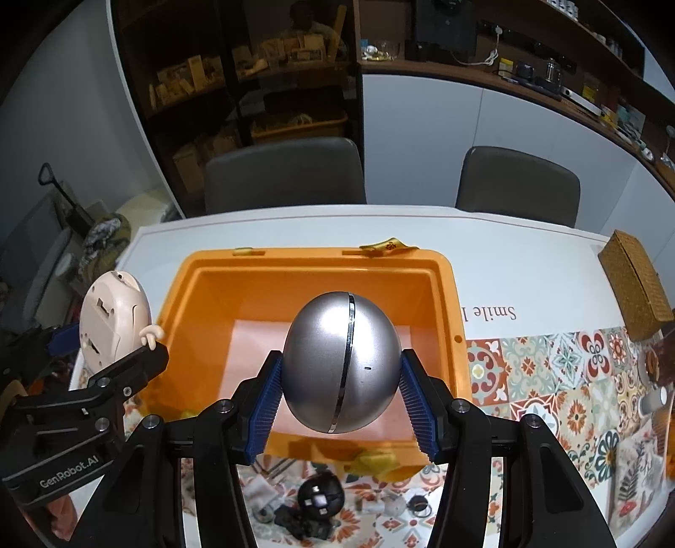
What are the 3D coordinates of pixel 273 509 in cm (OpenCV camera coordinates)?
(-8.4, 26.9, 22.8)

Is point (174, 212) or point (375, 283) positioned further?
point (174, 212)

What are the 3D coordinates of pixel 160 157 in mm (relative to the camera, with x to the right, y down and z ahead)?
(-761, -557, 790)

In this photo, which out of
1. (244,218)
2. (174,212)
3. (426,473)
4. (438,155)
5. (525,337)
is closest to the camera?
(426,473)

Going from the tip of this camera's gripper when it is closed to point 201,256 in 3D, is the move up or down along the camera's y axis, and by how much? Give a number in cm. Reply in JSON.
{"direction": "up", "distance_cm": 7.5}

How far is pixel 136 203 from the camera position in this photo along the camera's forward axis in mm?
1146

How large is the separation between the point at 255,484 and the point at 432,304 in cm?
28.4

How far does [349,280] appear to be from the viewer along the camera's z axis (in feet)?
0.890

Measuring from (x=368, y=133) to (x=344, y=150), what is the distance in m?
0.307

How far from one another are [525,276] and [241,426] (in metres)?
0.503

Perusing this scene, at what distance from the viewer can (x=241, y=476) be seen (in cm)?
25.1

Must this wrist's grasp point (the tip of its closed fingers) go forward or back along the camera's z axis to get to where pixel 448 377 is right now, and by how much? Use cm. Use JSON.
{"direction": "forward", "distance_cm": 6.1}

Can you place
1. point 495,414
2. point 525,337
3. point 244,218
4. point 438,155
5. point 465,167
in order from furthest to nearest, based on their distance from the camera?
point 438,155 > point 244,218 > point 465,167 > point 525,337 > point 495,414

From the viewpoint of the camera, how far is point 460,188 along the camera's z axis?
485 mm

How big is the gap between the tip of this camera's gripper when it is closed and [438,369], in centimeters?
11.6

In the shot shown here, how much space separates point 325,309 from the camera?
10.7 centimetres

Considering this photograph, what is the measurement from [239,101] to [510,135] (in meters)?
0.966

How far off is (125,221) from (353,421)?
1.450 metres

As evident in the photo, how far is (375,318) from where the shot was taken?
10.7 centimetres

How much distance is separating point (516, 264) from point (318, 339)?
470mm

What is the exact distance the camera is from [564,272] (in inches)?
15.60

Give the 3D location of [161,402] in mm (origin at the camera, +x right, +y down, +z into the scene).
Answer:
(-174, 109, 191)

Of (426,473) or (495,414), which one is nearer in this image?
(426,473)

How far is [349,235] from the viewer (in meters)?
0.474

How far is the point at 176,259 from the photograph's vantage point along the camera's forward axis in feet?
1.561

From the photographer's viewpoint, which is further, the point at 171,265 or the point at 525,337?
the point at 171,265

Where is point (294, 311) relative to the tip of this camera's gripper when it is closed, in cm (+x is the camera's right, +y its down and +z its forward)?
(-6.2, -0.9, 20.1)
